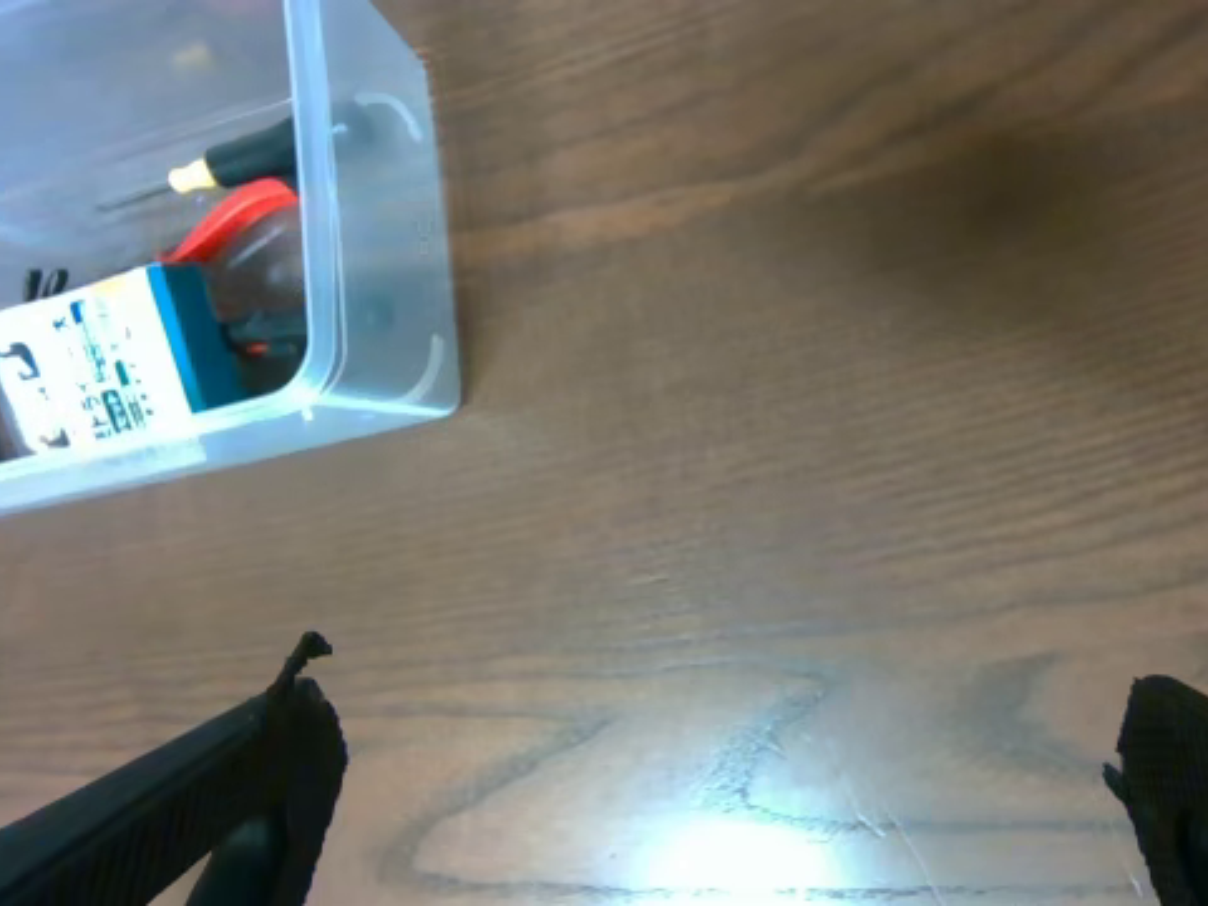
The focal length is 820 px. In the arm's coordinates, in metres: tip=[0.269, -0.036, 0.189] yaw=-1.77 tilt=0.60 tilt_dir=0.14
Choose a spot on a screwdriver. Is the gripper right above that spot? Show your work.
Screwdriver: at (252, 159)
Where the gripper would land: (850, 623)
Error right in the picture ≈ -0.244 m
Error up in the picture ≈ 0.187 m
Picture right, in the arm's axes = (cos(yaw), sin(yaw)) = (cos(-1.77), sin(-1.77)) = (-0.198, -0.980)
Picture up, in the arm's axes = (-sin(yaw), cos(yaw)) = (0.980, -0.198)
Move = error right · picture right + error up · picture up = -0.244 · (-0.198, -0.980) + 0.187 · (0.980, -0.198) = (0.232, 0.202) m
Target = tip + move = (0.269, -0.036) + (0.232, 0.202) = (0.501, 0.166) m
Distance to move = √(0.232² + 0.202²) = 0.308 m
Lined up (within 0.02 m)? 0.308 ≥ 0.02, so no
